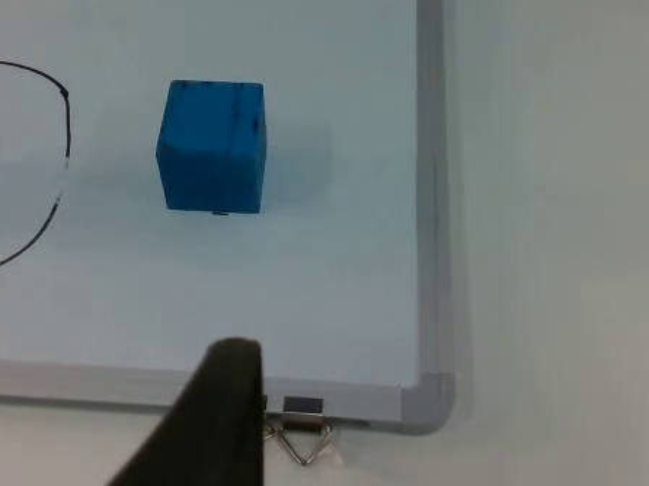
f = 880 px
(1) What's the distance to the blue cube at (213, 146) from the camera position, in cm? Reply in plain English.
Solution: Relative to the camera, the blue cube at (213, 146) sits at a depth of 43.6 cm.
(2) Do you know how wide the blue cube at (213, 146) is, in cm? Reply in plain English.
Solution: To grasp the blue cube at (213, 146), the gripper must open about 5.5 cm.
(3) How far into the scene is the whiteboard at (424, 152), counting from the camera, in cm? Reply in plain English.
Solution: From the lens, the whiteboard at (424, 152) is about 50.2 cm away.
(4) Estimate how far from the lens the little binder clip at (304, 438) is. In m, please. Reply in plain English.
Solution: The estimated depth of the little binder clip at (304, 438) from the camera is 0.401 m.
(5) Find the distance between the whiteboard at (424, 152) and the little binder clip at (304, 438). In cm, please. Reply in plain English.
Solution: Taking depth into account, the whiteboard at (424, 152) and the little binder clip at (304, 438) are 17.9 cm apart.
